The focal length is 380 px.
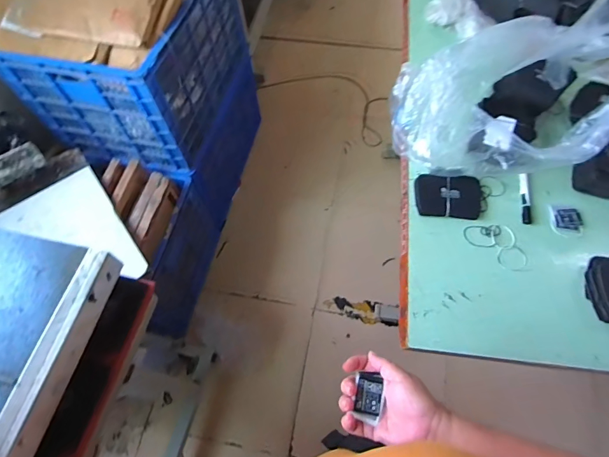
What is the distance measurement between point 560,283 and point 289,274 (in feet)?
3.36

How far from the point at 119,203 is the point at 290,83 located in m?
1.29

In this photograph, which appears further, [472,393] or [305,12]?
[305,12]

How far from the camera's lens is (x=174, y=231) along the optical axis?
125.0cm

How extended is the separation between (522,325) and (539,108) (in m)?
0.49

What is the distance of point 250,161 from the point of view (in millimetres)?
1834

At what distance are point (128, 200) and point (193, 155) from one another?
266 millimetres

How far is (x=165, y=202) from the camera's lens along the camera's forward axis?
3.937 ft

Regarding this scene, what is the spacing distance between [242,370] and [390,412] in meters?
1.03

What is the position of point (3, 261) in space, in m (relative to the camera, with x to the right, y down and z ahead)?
(-0.446, 0.049, 0.564)

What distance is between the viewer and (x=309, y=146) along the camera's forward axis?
1886 mm

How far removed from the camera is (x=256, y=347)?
1.41m

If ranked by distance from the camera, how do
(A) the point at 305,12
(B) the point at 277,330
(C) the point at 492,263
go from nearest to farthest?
1. (C) the point at 492,263
2. (B) the point at 277,330
3. (A) the point at 305,12

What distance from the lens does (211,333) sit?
1.38m

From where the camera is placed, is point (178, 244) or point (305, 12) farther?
point (305, 12)

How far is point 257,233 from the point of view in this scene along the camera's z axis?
5.506ft

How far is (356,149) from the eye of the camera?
6.038 ft

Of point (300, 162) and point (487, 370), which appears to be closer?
point (487, 370)

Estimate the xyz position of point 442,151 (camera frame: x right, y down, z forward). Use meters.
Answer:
(0.292, -0.164, 0.792)

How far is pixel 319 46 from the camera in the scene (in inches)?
88.06

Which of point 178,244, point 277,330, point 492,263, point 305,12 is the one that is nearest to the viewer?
point 492,263

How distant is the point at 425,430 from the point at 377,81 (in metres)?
1.93

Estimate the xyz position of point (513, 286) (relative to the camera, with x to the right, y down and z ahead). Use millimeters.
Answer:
(404, 111, 722)
